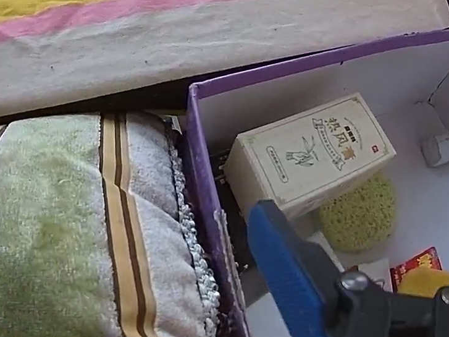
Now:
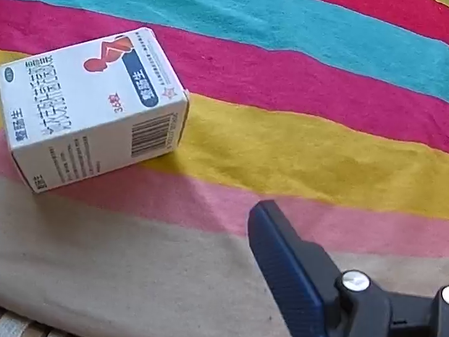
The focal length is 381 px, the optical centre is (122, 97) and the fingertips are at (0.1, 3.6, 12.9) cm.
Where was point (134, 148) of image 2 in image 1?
out of view
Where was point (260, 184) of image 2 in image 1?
[30, 11]
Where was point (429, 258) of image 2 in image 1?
[181, 7]
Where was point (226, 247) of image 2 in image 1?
[14, 44]
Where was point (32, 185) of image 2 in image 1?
out of view
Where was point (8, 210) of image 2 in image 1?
out of view
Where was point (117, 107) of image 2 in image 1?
out of view
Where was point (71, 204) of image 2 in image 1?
out of view
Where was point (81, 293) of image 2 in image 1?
out of view
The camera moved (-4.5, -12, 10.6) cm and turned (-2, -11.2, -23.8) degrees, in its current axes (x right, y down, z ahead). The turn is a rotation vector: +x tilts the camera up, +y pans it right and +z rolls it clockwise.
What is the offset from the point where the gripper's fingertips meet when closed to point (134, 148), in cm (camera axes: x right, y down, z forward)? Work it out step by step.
Match in image 1: out of view, so can't triangulate
Depth ~ 15.1 cm
Right of the camera = (x - centre x) * depth / focal length = (134 - 122) * 15.1 / 381 = 0.5 cm
Down from the camera = (y - centre y) * depth / focal length = (148 - 97) * 15.1 / 381 = 2.0 cm
Offset = (right, down, depth) - fingertips = (0.5, 2.0, 15.1) - (0.1, 3.6, 12.9) = (0.4, -1.6, 2.2) cm
Is that point where the fingertips would close? no
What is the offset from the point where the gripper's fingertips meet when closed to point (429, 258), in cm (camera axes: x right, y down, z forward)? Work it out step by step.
Match in image 1: (181, 7)
Lens distortion: too large to triangulate
Depth ~ 13.1 cm
Right of the camera ~ 15.4 cm
Down from the camera ~ 8.1 cm
Offset = (right, down, depth) - fingertips = (15.4, 8.1, 13.1) - (0.1, 3.6, 12.9) = (15.3, 4.5, 0.2) cm
Is that point where the fingertips would close? no
